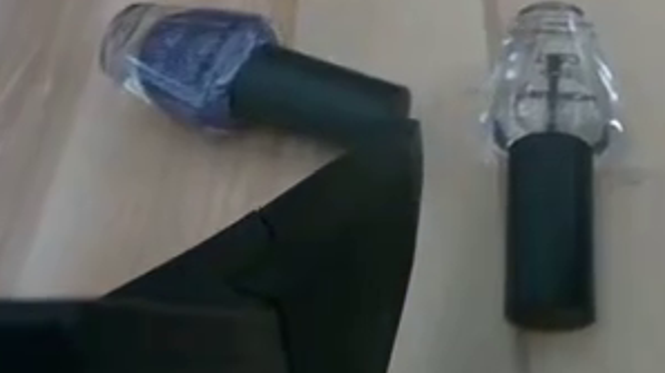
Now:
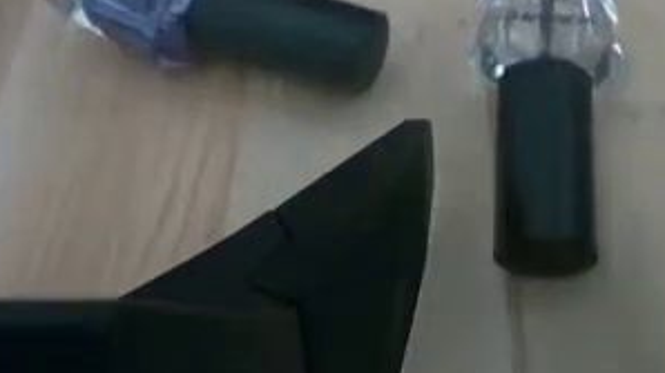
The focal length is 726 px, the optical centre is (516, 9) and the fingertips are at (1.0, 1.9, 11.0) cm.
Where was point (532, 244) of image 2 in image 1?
[538, 302]
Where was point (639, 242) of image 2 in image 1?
[635, 301]
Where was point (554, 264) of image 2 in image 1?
[559, 320]
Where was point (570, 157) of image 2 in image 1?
[573, 223]
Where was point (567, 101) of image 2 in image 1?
[571, 168]
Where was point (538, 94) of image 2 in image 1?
[545, 162]
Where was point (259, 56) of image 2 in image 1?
[295, 125]
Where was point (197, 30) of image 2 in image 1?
[240, 101]
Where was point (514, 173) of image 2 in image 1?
[522, 235]
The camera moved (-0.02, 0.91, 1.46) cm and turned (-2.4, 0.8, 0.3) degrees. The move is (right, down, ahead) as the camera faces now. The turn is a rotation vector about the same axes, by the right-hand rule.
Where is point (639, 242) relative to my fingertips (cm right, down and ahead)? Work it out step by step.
In image 1: (635, 301)
Lens distortion: small
With the camera's turn undone = (635, 301) rotated by (2.4, -0.8, -0.3) degrees = (624, 265)
Parallax in y = 265 - 242 = 23 px
Pixels from centre = 265 - 9 = 256 px
Depth = (focal length · move down - pixels from centre · move ahead) / parallax = (726 · 0.91 - 256 · 1.46) / 23 = (660.66 - 373.76) / 23 = 286.9 / 23 = 12.5 cm
Right of the camera = (x - centre x) · depth / focal length = (639 - 516) · 12.5 / 726 = 2.1 cm
Down from the camera = (y - centre y) · depth / focal length = (242 - 9) · 12.5 / 726 = 4.0 cm
From the fingertips = (right, down, depth) - fingertips = (2.1, 4.0, 12.5) - (1.0, 1.9, 11.0) = (1.1, 2.1, 1.5) cm
Would the fingertips close on that exact spot? no
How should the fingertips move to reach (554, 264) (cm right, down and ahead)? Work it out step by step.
In image 1: (559, 320)
Lens distortion: small, but the shift is too small to rely on once the turn is undone
Depth ≈ 10.7 cm
Right of the camera = (x - centre x) · depth / focal length = (554 - 516) · 10.7 / 726 = 0.6 cm
Down from the camera = (y - centre y) · depth / focal length = (264 - 9) · 10.7 / 726 = 3.8 cm
From the fingertips = (right, down, depth) - fingertips = (0.6, 3.8, 10.7) - (1.0, 1.9, 11.0) = (-0.4, 1.9, -0.3) cm
Would the fingertips close on that exact spot? maybe
